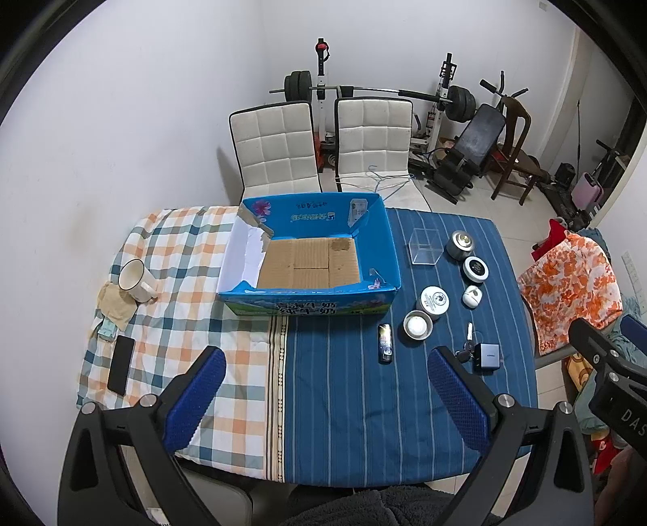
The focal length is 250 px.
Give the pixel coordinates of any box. [311, 259]
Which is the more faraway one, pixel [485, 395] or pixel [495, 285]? pixel [495, 285]
